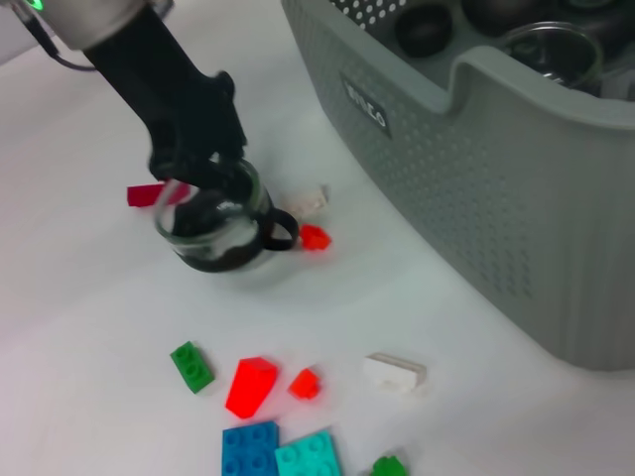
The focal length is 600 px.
Tell me how wide the green brick at (192, 367) is.
a. 15mm
b. 29mm
Answer: a.
Where along the depth axis is the green brick at (192, 367), counting from the camera?
a. 385mm
b. 240mm
Answer: a.
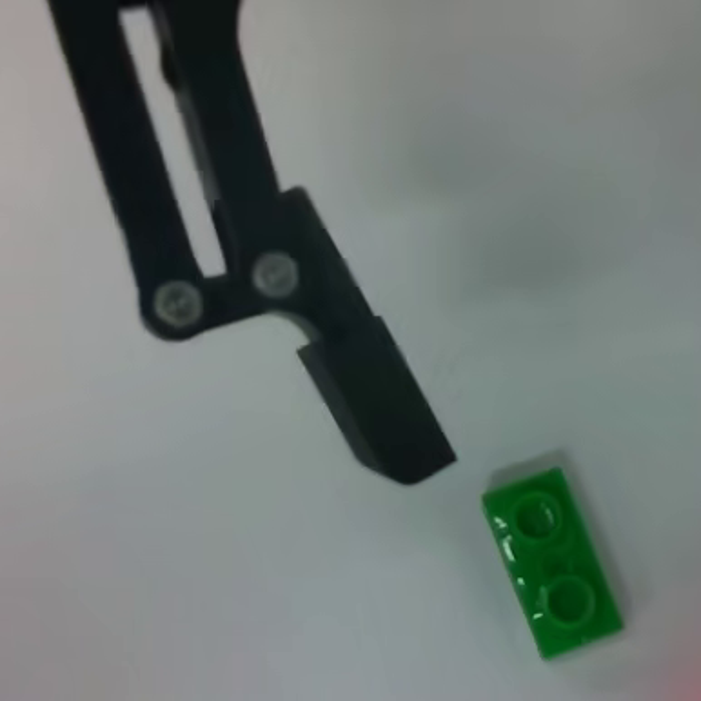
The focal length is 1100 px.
Tell me how wide the green block is. Roughly is fine.
Answer: 16mm
Where along the depth axis is the green block, counting from the camera?
a. 70mm
b. 327mm
c. 196mm
d. 117mm
Answer: c.
